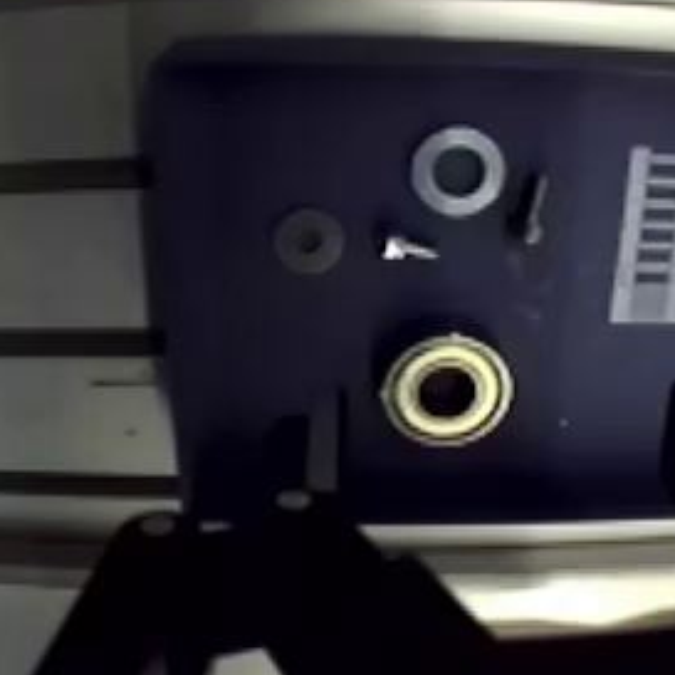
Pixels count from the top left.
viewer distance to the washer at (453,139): 0.229 m
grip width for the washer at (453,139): 0.024 m
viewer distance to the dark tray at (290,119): 0.230 m
